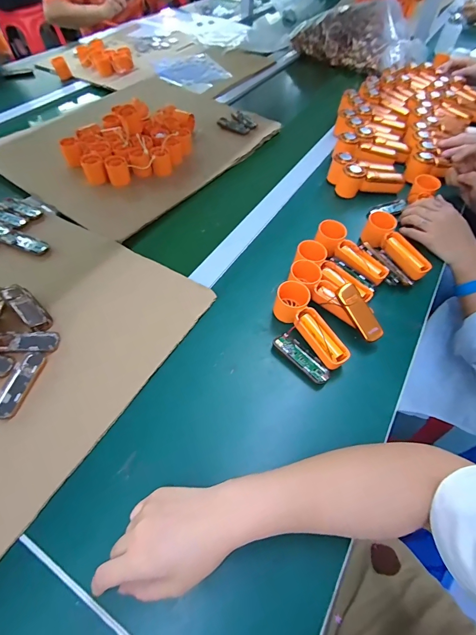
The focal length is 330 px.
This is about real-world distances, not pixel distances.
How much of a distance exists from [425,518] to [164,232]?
52.7cm

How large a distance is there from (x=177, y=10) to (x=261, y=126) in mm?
1117

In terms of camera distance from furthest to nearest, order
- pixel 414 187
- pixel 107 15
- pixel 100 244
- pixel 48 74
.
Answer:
1. pixel 107 15
2. pixel 48 74
3. pixel 414 187
4. pixel 100 244

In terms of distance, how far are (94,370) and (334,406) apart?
31.3 centimetres

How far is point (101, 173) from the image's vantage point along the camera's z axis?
24.50 inches

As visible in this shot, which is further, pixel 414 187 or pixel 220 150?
pixel 220 150

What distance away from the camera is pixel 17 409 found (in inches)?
14.67

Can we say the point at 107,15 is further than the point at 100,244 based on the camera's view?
Yes

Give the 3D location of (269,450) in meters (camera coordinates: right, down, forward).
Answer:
(0.038, 0.162, 0.396)

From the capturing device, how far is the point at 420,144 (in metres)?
0.673

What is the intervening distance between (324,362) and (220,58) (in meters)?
1.082

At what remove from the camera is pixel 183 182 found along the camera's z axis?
65.5 cm

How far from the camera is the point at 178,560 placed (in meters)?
0.258

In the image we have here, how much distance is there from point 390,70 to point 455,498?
3.497 feet

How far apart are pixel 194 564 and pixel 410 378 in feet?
1.971

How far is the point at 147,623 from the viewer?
27.7cm

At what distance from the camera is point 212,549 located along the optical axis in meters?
0.268

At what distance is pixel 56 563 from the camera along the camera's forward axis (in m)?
0.297

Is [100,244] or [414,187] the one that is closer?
[100,244]

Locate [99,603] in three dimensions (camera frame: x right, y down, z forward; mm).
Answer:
(-119, 245, 280)

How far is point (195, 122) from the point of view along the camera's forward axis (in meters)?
0.761

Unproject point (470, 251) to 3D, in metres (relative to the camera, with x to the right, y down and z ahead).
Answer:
(0.376, -0.106, 0.528)

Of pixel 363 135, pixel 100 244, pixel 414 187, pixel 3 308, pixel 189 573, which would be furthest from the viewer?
pixel 363 135
